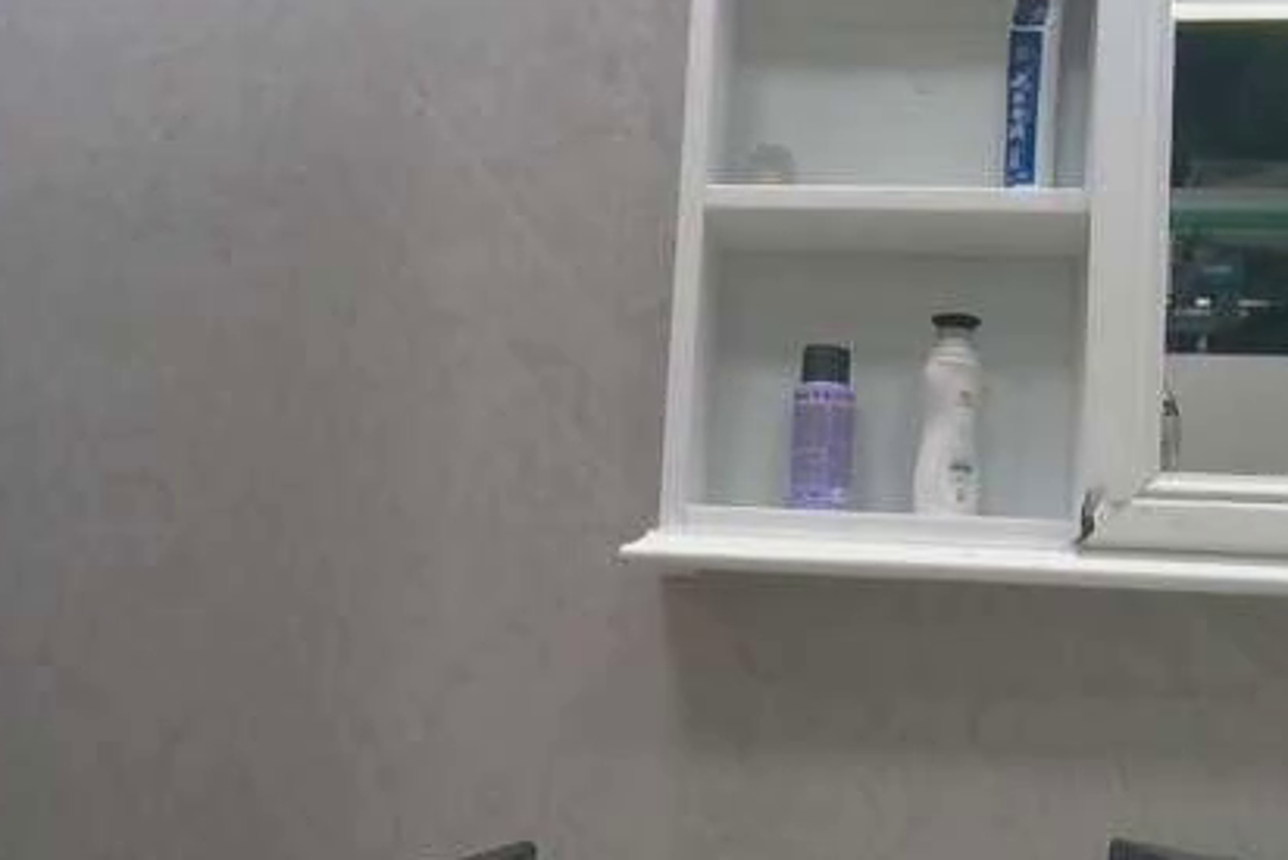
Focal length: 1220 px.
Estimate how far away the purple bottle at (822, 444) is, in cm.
86.1
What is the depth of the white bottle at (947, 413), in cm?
85.4
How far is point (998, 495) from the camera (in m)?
0.888
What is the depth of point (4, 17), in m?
1.020
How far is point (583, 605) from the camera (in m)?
0.929
